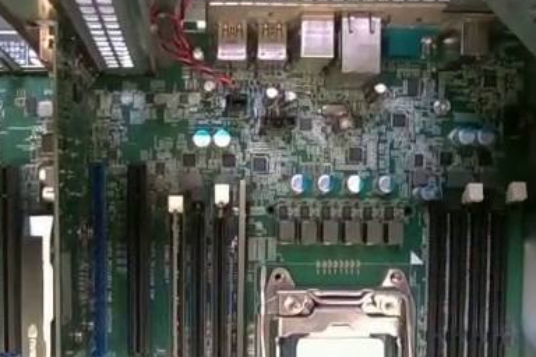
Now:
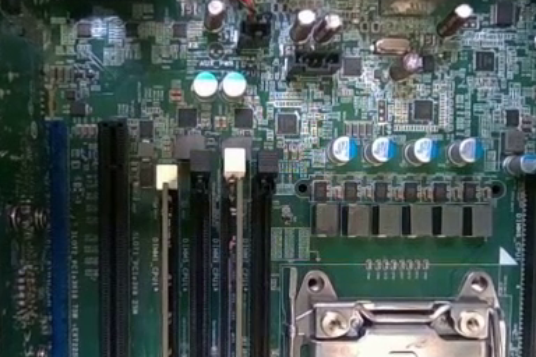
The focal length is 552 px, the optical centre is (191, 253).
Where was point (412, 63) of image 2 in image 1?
[344, 124]
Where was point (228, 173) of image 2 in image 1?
[217, 201]
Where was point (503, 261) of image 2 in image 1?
[413, 261]
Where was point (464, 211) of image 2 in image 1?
[383, 226]
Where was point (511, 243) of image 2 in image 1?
[419, 248]
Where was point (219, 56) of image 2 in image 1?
[212, 117]
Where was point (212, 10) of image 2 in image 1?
[207, 87]
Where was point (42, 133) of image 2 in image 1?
[91, 173]
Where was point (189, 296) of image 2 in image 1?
[190, 286]
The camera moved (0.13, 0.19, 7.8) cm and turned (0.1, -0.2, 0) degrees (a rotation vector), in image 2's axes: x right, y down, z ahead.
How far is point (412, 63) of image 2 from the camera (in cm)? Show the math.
In image 1: (344, 124)
Lens distortion: small
Corrected for the turn = (344, 124) rotated by (-0.1, 0.2, 0) degrees = (346, 125)
Parallax in x = 346 - 412 = -66 px
Pixels from centre = 346 - 191 = 155 px
Depth = (focal length * move right - pixels from centre * move ahead) / parallax = (552 * 0.13 - 155 * 7.8) / (-66) = (71.76 - 1209) / (-66) = -1137.24 / (-66) = 17.2 cm
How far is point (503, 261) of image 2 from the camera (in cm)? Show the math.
In image 1: (413, 261)
Lens distortion: small
Corrected for the turn = (413, 261) rotated by (-0.1, 0.2, 0) degrees = (415, 262)
Parallax in x = 415 - 503 = -88 px
Pixels from centre = 415 - 191 = 224 px
Depth = (focal length * move right - pixels from centre * move ahead) / parallax = (552 * 0.13 - 224 * 7.8) / (-88) = (71.76 - 1747.2) / (-88) = -1675.44 / (-88) = 19.0 cm
